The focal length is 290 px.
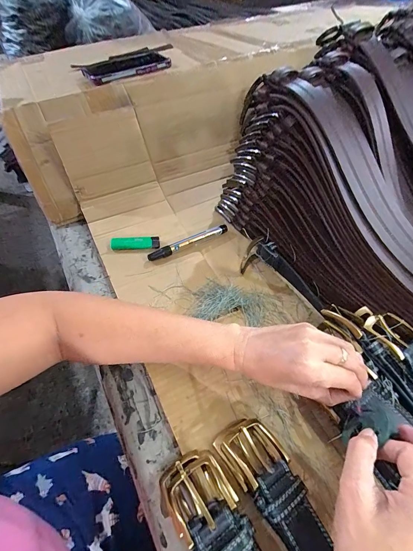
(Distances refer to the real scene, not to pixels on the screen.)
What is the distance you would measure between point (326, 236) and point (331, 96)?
186mm

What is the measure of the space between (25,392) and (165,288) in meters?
1.007

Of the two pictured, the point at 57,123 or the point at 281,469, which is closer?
the point at 281,469

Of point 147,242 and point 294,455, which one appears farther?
point 147,242

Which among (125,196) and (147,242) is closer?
(147,242)

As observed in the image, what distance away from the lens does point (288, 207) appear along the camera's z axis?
0.425 meters

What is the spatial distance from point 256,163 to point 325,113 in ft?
0.344

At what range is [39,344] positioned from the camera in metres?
0.271

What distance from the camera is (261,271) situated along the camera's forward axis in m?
0.456

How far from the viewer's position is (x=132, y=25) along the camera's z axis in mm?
953

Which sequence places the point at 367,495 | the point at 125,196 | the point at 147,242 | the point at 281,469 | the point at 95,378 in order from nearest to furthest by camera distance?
the point at 367,495, the point at 281,469, the point at 147,242, the point at 125,196, the point at 95,378

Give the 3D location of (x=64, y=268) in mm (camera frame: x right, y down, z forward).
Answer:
(-230, -12, 466)

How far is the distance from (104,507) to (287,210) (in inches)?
17.58

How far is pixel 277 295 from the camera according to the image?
0.429 m

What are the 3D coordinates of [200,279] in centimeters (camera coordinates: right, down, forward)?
(-0.9, 0.7, 44.4)

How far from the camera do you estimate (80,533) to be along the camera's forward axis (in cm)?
31.4

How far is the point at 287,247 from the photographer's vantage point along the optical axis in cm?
44.1

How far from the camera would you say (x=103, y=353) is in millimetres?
305

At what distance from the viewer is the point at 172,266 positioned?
458 mm

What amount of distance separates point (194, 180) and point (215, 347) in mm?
394

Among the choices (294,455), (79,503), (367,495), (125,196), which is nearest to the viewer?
(367,495)

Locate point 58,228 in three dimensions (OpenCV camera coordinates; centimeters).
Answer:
(-26.9, -8.6, 52.4)

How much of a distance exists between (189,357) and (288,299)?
195mm
